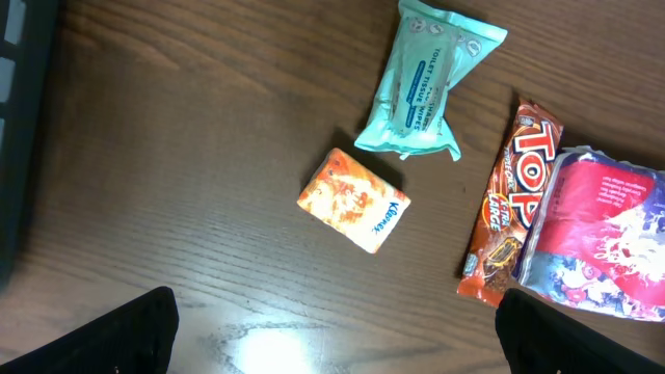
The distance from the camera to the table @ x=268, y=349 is 291 millimeters.
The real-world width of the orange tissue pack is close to 51 millimeters.
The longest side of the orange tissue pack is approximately 74 millimeters.
